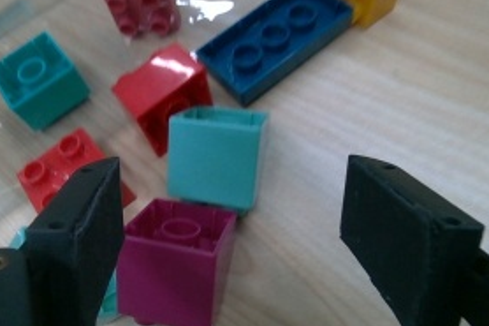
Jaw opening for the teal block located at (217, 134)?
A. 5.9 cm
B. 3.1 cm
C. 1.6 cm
B
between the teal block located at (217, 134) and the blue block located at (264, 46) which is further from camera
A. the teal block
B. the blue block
B
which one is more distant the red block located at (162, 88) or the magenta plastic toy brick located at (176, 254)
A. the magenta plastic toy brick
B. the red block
B
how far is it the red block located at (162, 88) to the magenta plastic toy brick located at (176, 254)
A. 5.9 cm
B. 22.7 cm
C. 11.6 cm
A
